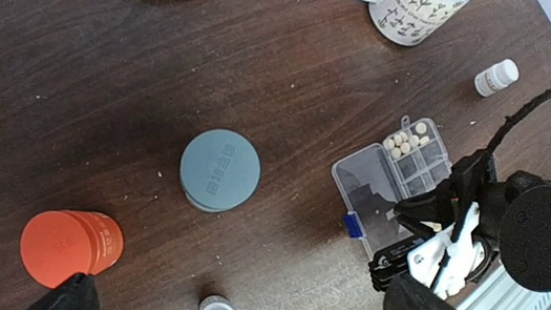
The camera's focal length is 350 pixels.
Q1. Should a rope on the pill box @ 373,179 be pulled leftwards to centre it in the frame?
A1. yes

Q2. Suppose a grasp at the current spot misses the small white bottle @ 501,75. Seen from the camera, which side of the empty grasp is the small white bottle @ 501,75 on, left or right?
A2. right

